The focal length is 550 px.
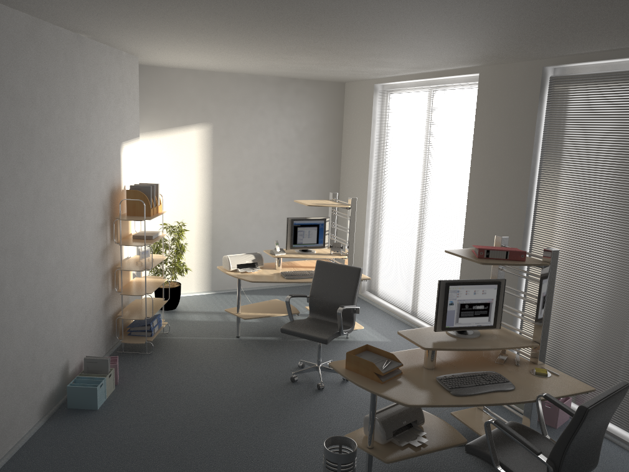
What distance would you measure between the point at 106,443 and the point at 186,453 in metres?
0.60

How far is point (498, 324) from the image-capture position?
13.2ft

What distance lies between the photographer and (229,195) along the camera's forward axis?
7563 millimetres

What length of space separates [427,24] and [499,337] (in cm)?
221

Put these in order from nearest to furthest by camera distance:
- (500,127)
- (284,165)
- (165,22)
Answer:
(165,22) < (500,127) < (284,165)

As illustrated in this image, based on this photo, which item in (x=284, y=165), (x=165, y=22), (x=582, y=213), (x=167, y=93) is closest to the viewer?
(x=165, y=22)

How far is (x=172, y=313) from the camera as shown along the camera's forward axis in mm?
6810

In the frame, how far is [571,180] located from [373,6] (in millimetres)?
2578

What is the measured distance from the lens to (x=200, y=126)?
7217 mm

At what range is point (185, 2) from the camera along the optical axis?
10.4 ft

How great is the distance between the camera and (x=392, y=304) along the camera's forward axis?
23.8ft

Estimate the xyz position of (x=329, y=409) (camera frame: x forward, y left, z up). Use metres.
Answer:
(4.64, -0.12, -1.46)

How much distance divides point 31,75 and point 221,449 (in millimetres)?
2977

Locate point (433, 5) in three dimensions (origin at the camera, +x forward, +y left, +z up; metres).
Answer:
(3.01, -0.65, 1.25)

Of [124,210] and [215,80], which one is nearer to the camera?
[124,210]

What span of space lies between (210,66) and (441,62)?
2826mm

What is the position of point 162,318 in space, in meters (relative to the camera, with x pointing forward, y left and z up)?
(6.62, 1.82, -0.99)

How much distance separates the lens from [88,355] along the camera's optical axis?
507cm

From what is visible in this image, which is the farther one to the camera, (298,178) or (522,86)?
(298,178)

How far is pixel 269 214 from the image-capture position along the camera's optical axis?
787 cm

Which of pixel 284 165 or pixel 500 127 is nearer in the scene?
pixel 500 127

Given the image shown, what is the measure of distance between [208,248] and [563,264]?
4557 millimetres

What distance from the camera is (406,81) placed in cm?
670
